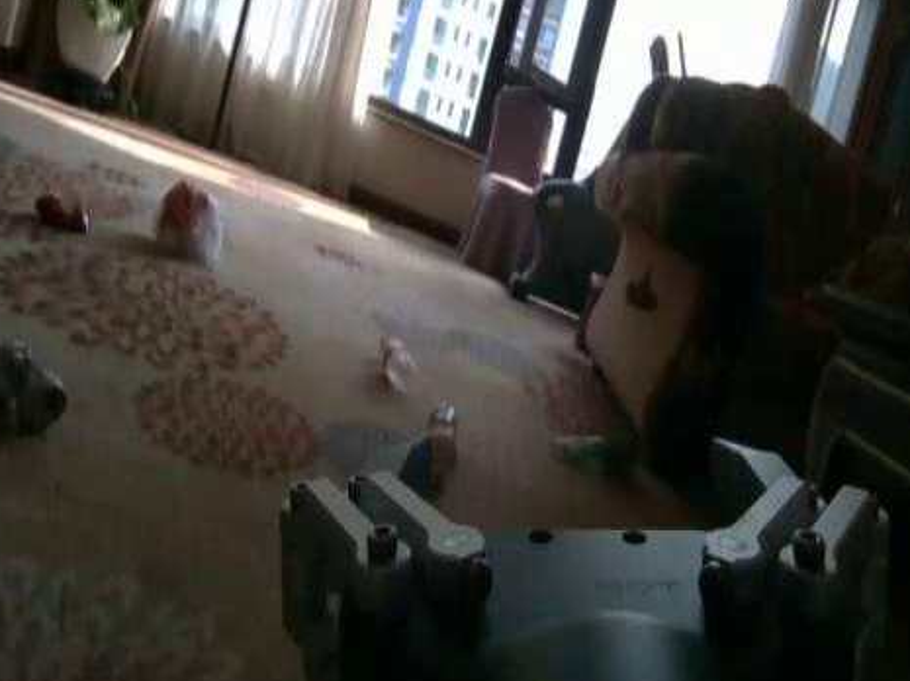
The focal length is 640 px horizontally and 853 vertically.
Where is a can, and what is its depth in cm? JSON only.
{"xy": [24, 388], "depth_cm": 85.5}
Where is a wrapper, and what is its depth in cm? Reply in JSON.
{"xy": [188, 218], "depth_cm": 173.3}
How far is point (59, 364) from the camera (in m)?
1.02
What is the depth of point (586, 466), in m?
1.55
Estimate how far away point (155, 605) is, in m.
0.68
